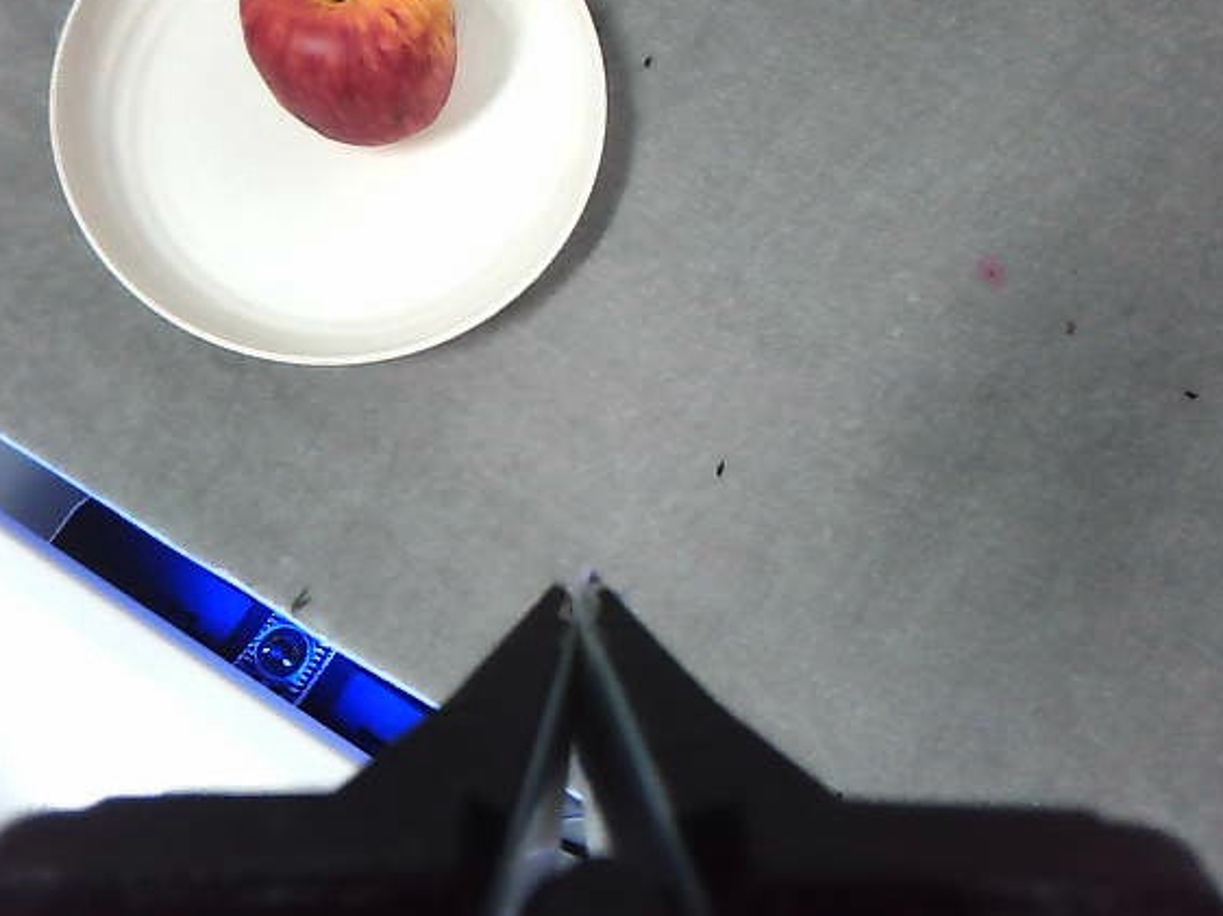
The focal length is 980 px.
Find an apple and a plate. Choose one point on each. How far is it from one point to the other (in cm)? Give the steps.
Apple: at (347, 16), depth ≈ 31.7 cm
Plate: at (283, 244), depth ≈ 37.3 cm
Gap in the image plane ≈ 7.4 cm
Depth gap = 37.3 - 31.7 = 5.6 cm
Distance = √(gap in the image plane² + depth gap²) = √(7.4² + 5.6²) = 9.3 cm
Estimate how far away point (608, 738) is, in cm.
9.5
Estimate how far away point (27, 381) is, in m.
0.36
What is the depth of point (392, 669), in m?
0.36
